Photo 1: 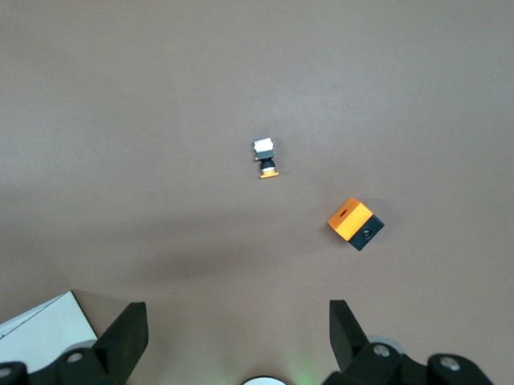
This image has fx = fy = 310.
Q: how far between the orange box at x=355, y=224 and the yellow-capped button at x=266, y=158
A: 21.3cm.
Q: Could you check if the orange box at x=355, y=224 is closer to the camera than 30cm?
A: No.
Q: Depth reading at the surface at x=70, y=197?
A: 65.9cm.
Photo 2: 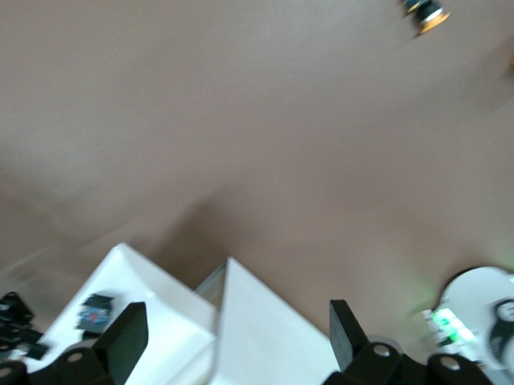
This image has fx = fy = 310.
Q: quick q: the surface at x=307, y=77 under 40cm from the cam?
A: No.
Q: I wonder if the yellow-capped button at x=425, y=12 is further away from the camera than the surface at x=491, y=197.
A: No.
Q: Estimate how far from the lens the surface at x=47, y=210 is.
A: 53.9cm.
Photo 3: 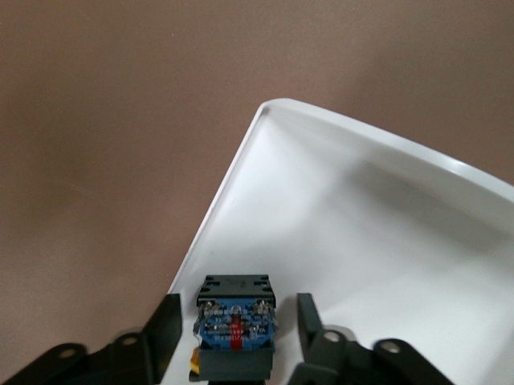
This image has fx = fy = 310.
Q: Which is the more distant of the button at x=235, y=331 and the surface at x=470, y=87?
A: The surface at x=470, y=87.
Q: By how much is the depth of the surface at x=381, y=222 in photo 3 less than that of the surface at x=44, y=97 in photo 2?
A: 33.0cm.
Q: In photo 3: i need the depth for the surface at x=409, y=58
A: 29.1cm.
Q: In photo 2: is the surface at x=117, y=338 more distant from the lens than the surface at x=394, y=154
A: No.
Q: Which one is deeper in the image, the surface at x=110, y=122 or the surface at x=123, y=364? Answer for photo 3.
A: The surface at x=110, y=122.
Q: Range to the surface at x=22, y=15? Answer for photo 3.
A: 27.4cm.
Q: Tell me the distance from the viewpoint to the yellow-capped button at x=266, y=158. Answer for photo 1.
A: 62.1cm.
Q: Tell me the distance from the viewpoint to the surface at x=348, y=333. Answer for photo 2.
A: 11.8cm.
